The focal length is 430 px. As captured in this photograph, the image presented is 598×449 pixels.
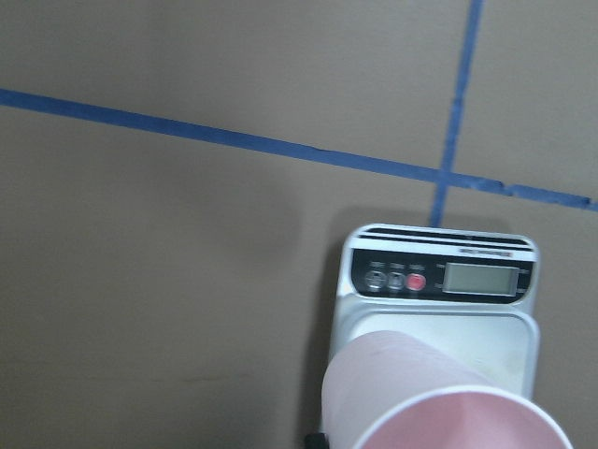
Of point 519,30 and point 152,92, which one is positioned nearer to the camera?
point 152,92

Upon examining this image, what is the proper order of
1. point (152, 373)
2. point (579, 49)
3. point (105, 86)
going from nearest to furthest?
point (105, 86) < point (152, 373) < point (579, 49)

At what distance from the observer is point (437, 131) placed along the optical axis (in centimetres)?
31.8

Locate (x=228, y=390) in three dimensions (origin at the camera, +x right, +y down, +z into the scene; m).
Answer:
(-0.051, 0.117, 0.312)

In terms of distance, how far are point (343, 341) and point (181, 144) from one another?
171 millimetres

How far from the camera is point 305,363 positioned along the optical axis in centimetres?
32.0

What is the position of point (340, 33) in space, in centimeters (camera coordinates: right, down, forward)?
(2.8, -13.4, 30.0)

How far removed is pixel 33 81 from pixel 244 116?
0.13 m

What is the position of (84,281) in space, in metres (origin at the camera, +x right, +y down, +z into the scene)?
(-0.143, 0.036, 0.290)

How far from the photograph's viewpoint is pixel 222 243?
30.1cm

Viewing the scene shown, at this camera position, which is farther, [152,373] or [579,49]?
[579,49]

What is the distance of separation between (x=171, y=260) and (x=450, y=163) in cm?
21.3

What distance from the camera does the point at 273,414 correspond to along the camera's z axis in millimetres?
319

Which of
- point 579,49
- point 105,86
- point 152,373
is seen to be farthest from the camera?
point 579,49

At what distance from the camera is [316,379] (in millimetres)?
322

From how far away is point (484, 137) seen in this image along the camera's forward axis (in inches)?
12.80

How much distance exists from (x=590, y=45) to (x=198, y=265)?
339 millimetres

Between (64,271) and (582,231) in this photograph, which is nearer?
(64,271)

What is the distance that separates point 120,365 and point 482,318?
25.4cm

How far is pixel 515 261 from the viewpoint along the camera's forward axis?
31.9 centimetres

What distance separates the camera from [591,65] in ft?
1.09

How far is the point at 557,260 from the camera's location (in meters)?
0.35

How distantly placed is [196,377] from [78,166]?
164 millimetres
